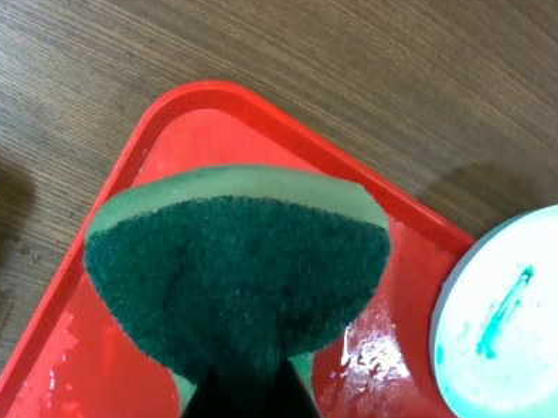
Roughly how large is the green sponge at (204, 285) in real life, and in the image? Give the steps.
True size ≈ 5.4 cm
Endpoints: (95, 285), (376, 285)
Apparent size = 376 - 95 = 281 px
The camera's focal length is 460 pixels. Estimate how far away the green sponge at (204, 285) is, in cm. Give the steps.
Depth = focal length * true size / apparent size = 460 * 5.4 / 281 = 8.8 cm
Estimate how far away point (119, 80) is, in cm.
26.3
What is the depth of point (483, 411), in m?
0.352
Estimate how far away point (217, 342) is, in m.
0.086
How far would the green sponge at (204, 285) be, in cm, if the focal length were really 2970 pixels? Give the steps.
Depth = focal length * true size / apparent size = 2970 * 5.4 / 281 = 57.1 cm
